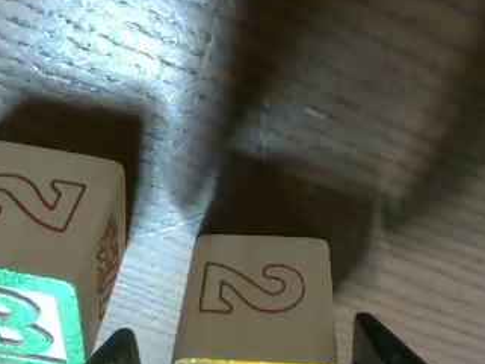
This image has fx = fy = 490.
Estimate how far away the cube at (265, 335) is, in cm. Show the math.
Real size: about 2.7 cm
Edge pixels: (179, 330), (334, 339)
Size in pixels = sqrt((334 - 179)^2 + (339 - 330)^2) = 155 px
Distance = focal length * real size / size in pixels = 490 * 2.7 / 155 = 8.5 cm
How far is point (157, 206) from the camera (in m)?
0.10
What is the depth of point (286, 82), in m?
0.08
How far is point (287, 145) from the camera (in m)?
0.09
